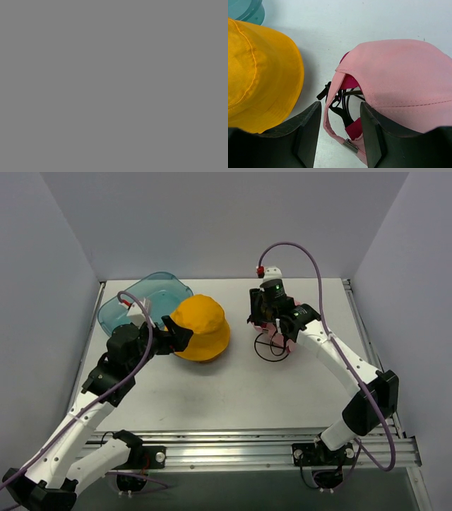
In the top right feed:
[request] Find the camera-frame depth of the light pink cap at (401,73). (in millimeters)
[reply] 149 millimeters
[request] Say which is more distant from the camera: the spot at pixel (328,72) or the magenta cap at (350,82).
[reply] the spot at pixel (328,72)
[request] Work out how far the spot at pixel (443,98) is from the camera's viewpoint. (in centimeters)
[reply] 13.3 centimeters
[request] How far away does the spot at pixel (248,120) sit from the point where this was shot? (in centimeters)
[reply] 24.7 centimeters
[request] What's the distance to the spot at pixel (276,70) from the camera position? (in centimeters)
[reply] 22.8 centimeters
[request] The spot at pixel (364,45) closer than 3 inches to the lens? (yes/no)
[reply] no
